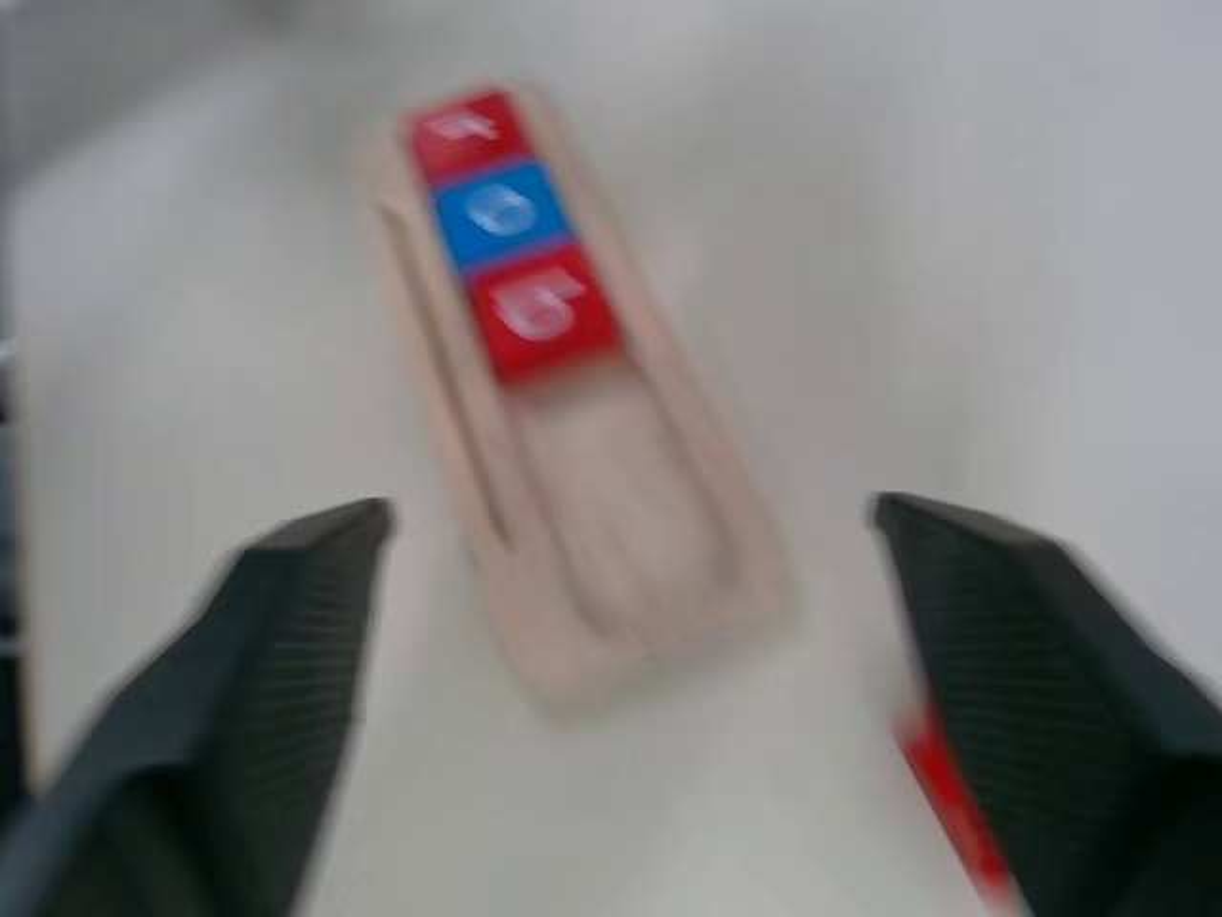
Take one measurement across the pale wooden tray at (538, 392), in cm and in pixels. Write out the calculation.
True size ≈ 6.1 cm
Endpoints: (436, 427), (677, 347)
Apparent size = √((677 − 436)² + (427 − 347)²) = 254 px
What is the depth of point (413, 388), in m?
0.19
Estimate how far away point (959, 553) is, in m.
0.08
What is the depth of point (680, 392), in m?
0.18
